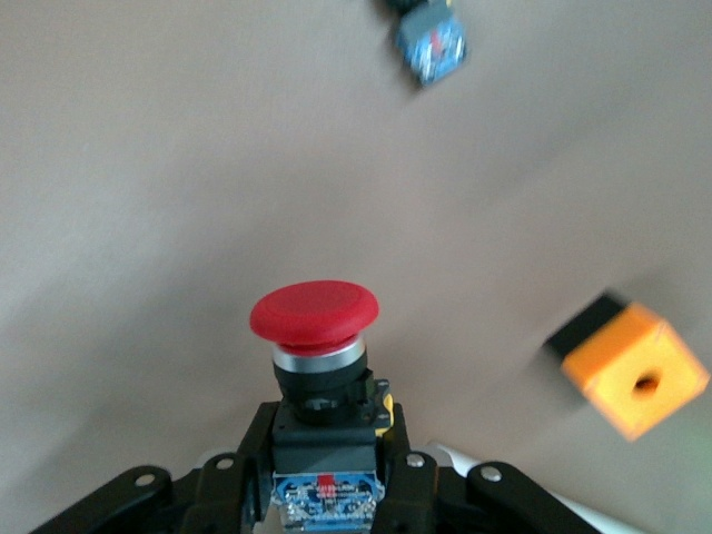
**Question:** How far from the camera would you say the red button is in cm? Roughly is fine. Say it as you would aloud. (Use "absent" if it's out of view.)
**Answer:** thirteen centimetres

